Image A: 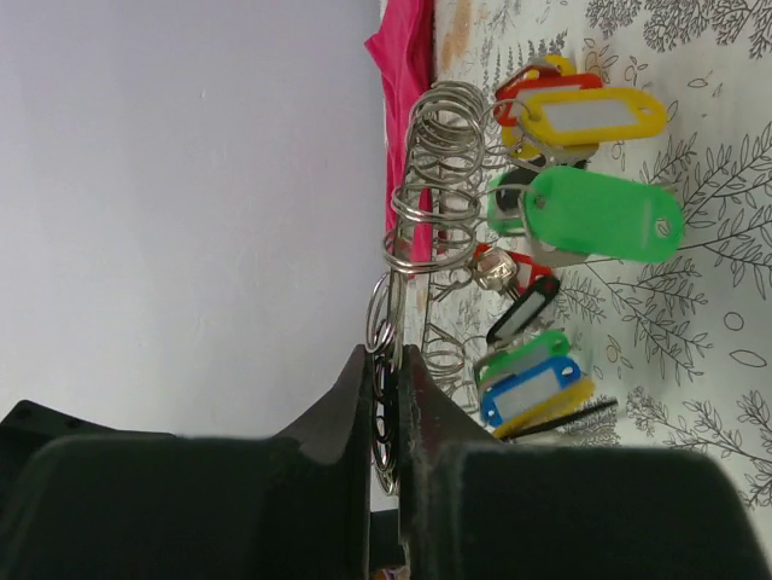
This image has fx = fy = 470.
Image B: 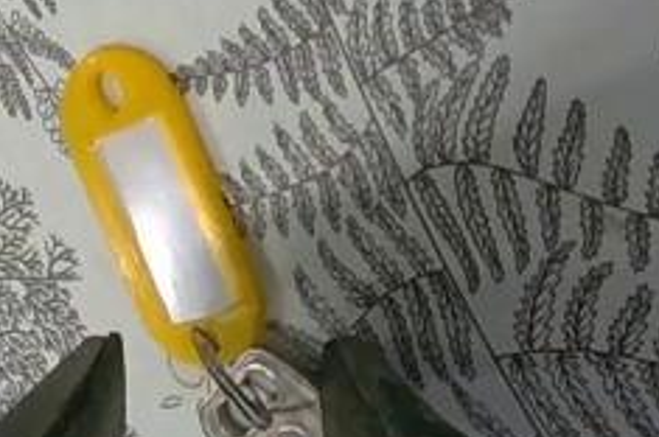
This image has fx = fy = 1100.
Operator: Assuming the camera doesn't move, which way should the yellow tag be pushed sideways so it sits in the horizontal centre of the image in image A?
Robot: Left
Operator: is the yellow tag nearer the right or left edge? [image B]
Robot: Left
